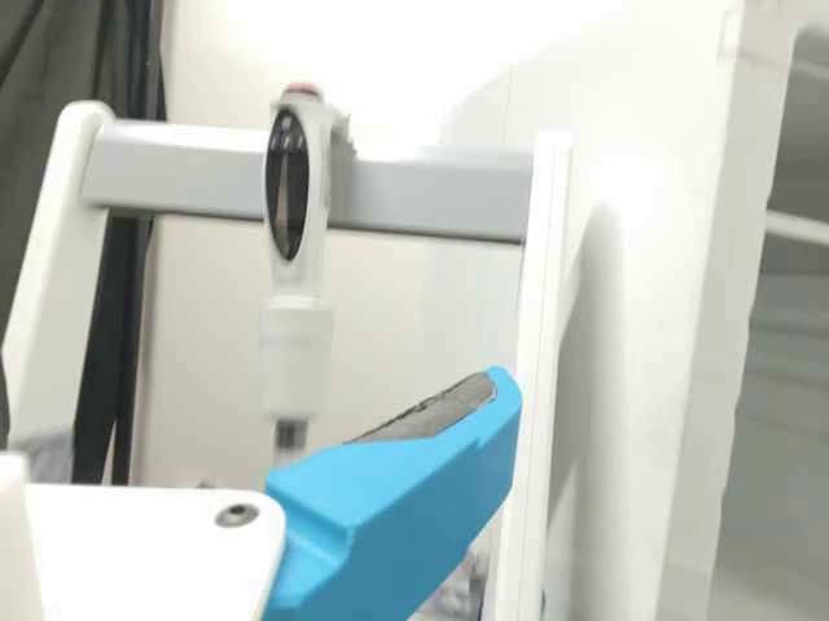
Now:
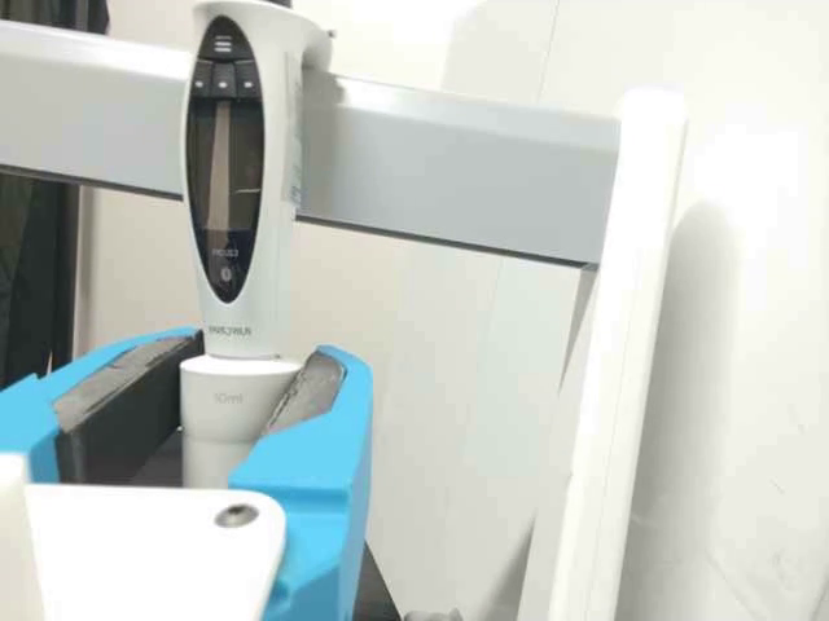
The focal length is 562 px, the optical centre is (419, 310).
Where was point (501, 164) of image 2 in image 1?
[459, 183]
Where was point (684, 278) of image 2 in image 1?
[597, 254]
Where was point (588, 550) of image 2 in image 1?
[532, 421]
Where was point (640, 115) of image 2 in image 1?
[543, 146]
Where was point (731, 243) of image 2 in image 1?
[619, 224]
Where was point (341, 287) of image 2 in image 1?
[370, 347]
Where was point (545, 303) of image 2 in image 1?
[516, 296]
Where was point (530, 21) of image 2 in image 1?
[493, 104]
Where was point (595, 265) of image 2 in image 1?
[524, 241]
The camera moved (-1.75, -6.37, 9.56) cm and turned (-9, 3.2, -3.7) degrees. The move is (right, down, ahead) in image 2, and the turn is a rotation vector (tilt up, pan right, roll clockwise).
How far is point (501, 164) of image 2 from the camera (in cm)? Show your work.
Same point in image 1: (459, 183)
Lens distortion: small
Without the rotation = (459, 183) rotated by (9, -3.2, 3.7) degrees = (440, 89)
Parallax in y = 89 - 164 = -75 px
Pixels from centre = 89 - 310 = -221 px
Depth = (focal length * move down - pixels from centre * move ahead) / parallax = (562 * (-6.37) - (-221) * 9.56) / (-75) = (-3579.94 - (-2112.76)) / (-75) = -1467.18 / (-75) = 19.6 cm
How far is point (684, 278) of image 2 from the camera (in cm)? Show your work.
Same point in image 1: (597, 254)
Lens distortion: small
Without the rotation = (597, 254) rotated by (9, -3.2, 3.7) degrees = (573, 175)
Parallax in x = 573 - 684 = -111 px
Pixels from centre = 573 - 419 = 154 px
Depth = (focal length * move right - pixels from centre * move ahead) / parallax = (562 * (-1.75) - 154 * 9.56) / (-111) = (-983.5 - 1472.24) / (-111) = -2455.74 / (-111) = 22.1 cm
